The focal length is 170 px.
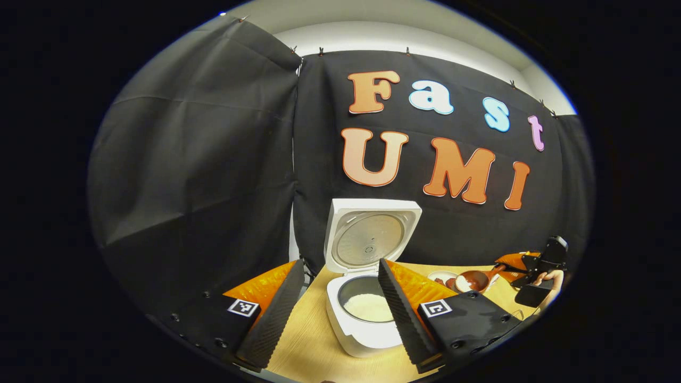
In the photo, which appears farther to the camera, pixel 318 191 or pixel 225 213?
pixel 318 191

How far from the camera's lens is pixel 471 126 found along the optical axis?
59.3 cm

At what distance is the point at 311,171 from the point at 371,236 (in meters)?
0.62

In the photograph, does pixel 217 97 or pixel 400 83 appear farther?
pixel 400 83

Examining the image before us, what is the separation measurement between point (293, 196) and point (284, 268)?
2.841ft

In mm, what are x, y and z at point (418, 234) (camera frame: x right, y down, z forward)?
(396, 238, 784)

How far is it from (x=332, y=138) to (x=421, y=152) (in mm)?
460

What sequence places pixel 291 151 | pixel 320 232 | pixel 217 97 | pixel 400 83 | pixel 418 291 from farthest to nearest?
1. pixel 320 232
2. pixel 291 151
3. pixel 400 83
4. pixel 217 97
5. pixel 418 291

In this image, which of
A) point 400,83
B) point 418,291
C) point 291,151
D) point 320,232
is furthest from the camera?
point 320,232

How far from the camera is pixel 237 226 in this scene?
579 mm

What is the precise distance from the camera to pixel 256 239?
690 millimetres

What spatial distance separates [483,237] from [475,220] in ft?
0.49

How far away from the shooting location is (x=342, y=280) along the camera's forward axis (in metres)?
0.41

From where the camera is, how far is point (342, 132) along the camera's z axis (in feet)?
2.66

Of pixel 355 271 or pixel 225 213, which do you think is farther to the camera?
pixel 225 213

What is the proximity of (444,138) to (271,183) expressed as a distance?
2.830 feet

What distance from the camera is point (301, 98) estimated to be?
32.22 inches

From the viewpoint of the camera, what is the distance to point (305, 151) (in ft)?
2.92

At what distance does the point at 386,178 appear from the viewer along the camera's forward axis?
2.597 feet

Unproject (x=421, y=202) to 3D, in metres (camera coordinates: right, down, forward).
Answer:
(0.383, 0.049, 0.754)

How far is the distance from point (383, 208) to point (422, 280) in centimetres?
26.4

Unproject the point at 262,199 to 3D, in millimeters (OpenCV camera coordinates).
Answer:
(-361, 33, 713)

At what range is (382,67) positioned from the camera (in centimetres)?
66.0
